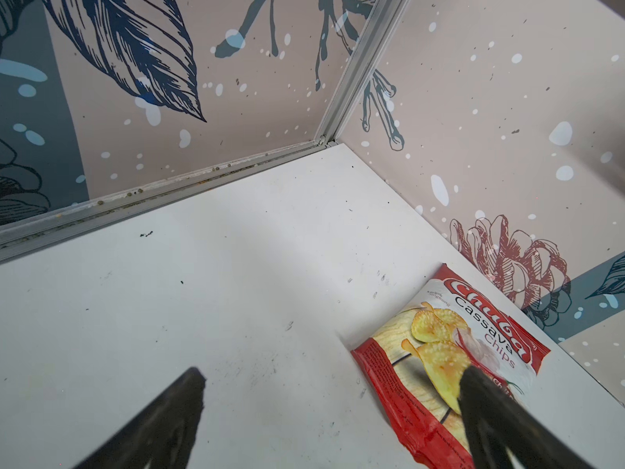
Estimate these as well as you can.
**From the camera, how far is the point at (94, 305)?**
9.0 inches

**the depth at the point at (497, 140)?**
17.6 inches

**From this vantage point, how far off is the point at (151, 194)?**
14.4 inches

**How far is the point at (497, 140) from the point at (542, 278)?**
10.5 inches

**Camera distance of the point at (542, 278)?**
19.0 inches

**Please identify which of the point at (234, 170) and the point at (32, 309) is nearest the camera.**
The point at (32, 309)

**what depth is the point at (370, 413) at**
10.3 inches

